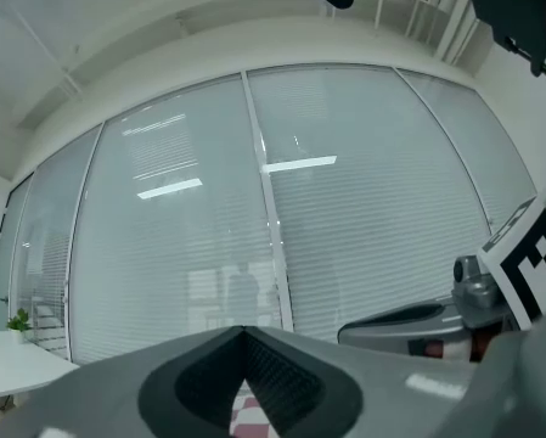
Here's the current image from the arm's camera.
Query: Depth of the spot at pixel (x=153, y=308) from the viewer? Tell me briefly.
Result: In this image, the depth of the spot at pixel (x=153, y=308) is roughly 52.1 cm.
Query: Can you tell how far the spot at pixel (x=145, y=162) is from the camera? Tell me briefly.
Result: The spot at pixel (x=145, y=162) appears at a camera distance of 73.8 cm.
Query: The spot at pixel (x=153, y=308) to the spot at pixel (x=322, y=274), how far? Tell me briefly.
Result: distance from the spot at pixel (x=153, y=308) to the spot at pixel (x=322, y=274) is roughly 60.1 cm
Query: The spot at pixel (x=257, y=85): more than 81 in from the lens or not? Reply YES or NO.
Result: NO.
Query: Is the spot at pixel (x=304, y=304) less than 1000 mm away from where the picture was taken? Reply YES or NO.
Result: YES.
